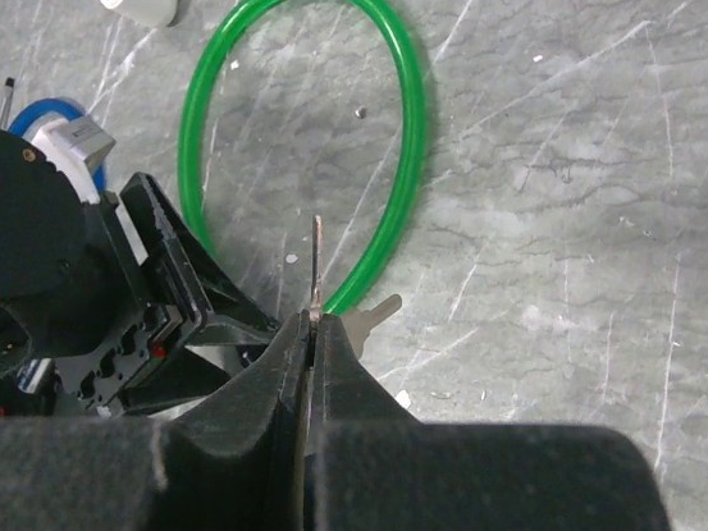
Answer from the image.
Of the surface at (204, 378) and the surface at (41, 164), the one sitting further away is the surface at (204, 378).
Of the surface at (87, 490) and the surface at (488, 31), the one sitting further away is the surface at (488, 31).
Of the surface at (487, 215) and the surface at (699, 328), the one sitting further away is the surface at (487, 215).
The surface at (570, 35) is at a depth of 25.7 cm.
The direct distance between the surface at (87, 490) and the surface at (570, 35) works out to 28.1 cm.
